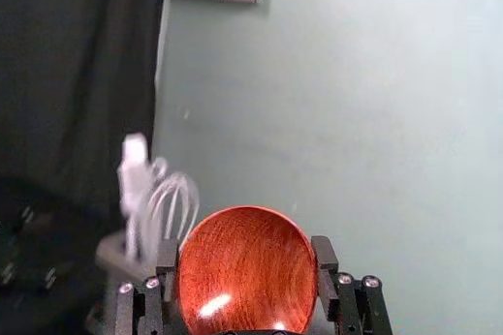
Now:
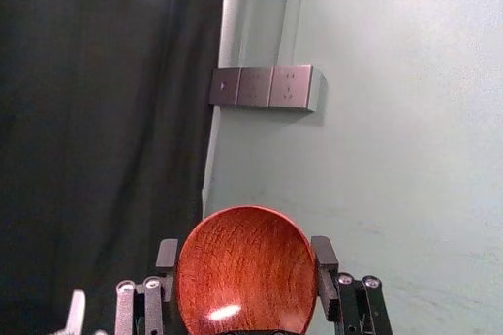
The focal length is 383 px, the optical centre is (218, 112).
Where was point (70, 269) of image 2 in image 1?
[39, 144]
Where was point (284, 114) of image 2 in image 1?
[233, 4]
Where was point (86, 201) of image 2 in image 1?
[49, 84]
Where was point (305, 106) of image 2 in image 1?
out of view
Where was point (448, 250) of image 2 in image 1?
[355, 112]
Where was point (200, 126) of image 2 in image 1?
[152, 13]
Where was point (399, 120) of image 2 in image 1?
[331, 13]
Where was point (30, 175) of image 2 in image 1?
out of view
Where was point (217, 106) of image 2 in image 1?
out of view
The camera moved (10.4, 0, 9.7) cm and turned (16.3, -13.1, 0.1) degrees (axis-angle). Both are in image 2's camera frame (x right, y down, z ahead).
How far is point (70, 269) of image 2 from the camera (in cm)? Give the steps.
Same point in image 1: (39, 144)
Lens distortion: small
With the camera's turn undone = (39, 144) rotated by (-16.3, 13.1, -0.1) degrees = (130, 253)
Parallax in x = 130 - 70 = 60 px
Pixels from centre = 130 - 218 = -88 px
Depth = (focal length · move right - pixels from centre · move ahead) / parallax = (383 · 10.4 - (-88) · 9.7) / 60 = (3983.2 - (-853.6)) / 60 = 4836.8 / 60 = 80.6 cm
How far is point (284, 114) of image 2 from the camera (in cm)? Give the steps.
Same point in image 1: (233, 4)
Lens distortion: small
With the camera's turn undone = (233, 4) rotated by (-16.3, 13.1, -0.1) degrees = (321, 114)
Parallax in x = 321 - 284 = 37 px
Pixels from centre = 321 - 218 = 103 px
Depth = (focal length · move right - pixels from centre · move ahead) / parallax = (383 · 10.4 - 103 · 9.7) / 37 = (3983.2 - 999.1) / 37 = 2984.1 / 37 = 80.7 cm
